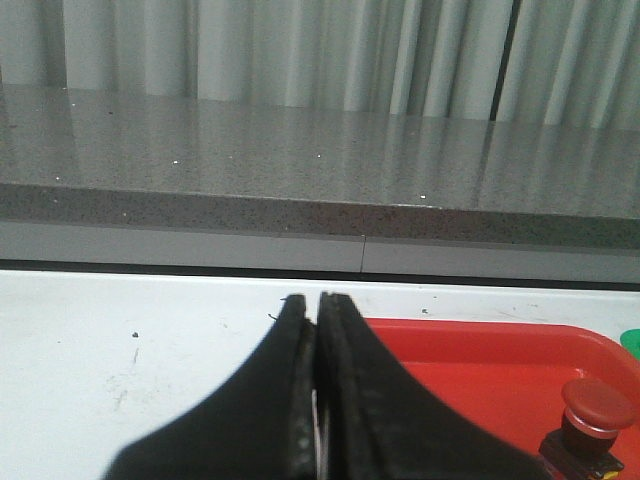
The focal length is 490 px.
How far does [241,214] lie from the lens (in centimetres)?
51.6

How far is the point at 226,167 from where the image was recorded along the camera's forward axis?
1.956 feet

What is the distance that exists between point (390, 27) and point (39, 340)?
806 mm

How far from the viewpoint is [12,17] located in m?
0.912

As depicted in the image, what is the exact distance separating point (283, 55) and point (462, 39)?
1.192ft

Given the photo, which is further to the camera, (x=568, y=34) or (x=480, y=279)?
(x=568, y=34)

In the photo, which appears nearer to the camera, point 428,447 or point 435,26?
point 428,447

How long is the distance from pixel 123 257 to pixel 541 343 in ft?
1.397

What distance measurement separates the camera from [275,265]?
555mm

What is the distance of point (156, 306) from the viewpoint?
1.567ft

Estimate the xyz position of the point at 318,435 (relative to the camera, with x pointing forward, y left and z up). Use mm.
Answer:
(89, 0, -39)

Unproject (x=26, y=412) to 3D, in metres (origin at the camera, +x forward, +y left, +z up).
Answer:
(0.340, 0.202, -0.134)

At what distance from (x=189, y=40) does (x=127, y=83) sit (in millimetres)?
151

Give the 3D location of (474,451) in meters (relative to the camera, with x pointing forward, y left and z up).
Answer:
(0.061, -0.019, -0.029)

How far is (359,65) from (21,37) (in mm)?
637

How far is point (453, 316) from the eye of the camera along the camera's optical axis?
50.5 centimetres

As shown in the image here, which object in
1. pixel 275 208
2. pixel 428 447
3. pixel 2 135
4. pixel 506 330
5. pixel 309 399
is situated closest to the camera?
pixel 428 447

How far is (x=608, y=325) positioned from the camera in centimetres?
51.3

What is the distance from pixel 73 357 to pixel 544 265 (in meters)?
0.495

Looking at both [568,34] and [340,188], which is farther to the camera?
[568,34]

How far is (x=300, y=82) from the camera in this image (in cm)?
96.8

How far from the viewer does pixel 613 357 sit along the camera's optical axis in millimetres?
411

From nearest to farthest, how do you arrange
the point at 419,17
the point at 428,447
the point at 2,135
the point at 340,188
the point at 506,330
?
1. the point at 428,447
2. the point at 506,330
3. the point at 340,188
4. the point at 2,135
5. the point at 419,17
